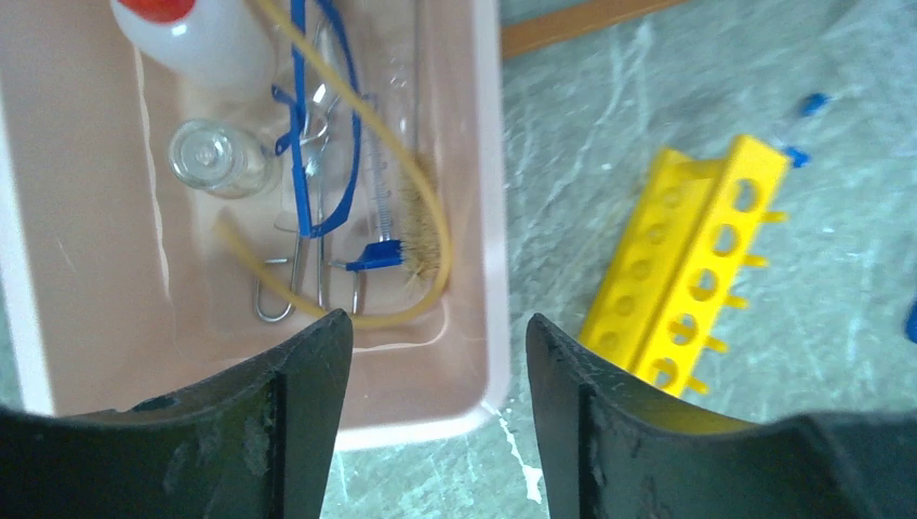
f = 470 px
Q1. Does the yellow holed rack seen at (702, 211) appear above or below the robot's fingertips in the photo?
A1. above

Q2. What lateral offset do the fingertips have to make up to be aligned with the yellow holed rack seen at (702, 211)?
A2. right 6.5 inches

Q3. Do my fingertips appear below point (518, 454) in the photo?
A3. no

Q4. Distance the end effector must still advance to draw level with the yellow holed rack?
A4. 5.4 inches

